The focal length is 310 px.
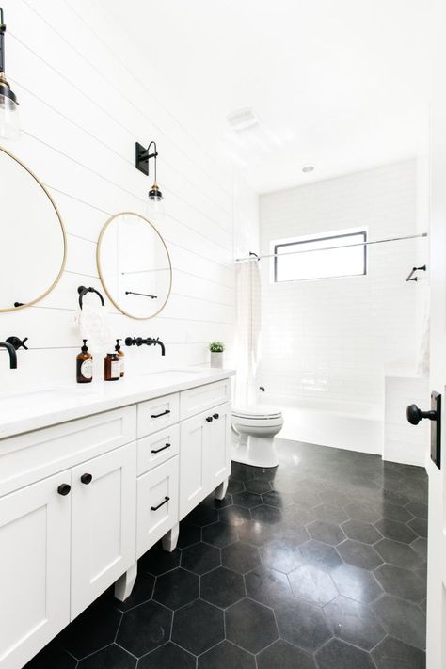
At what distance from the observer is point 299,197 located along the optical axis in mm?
3773

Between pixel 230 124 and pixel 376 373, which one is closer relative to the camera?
pixel 230 124

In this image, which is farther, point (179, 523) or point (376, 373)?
point (376, 373)

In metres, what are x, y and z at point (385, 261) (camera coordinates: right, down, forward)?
(1.75, -0.79, 3.33)

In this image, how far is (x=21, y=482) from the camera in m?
0.85

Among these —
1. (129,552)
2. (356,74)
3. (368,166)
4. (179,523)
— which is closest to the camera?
(129,552)

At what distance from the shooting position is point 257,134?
2.75m

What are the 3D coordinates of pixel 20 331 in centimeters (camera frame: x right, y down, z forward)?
(-85, -1, 130)

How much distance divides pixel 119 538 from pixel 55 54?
2.18 metres

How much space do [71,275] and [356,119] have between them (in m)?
2.64

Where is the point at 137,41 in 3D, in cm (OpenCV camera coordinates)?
(-53, -183, 193)

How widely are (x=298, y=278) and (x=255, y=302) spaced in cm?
87

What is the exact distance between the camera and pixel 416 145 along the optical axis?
9.77 ft

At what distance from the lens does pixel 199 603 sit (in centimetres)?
129

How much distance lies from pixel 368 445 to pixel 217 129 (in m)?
3.18

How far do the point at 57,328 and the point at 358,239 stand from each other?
3.32 meters

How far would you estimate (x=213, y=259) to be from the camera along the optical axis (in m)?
2.93

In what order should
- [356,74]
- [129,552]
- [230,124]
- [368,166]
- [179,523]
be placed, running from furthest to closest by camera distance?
[368,166], [230,124], [356,74], [179,523], [129,552]

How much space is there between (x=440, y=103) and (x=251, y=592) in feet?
5.80

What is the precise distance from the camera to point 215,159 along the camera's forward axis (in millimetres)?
2930

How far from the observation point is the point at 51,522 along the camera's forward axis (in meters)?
0.93

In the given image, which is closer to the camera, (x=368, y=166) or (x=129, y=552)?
(x=129, y=552)

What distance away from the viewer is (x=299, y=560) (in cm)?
154
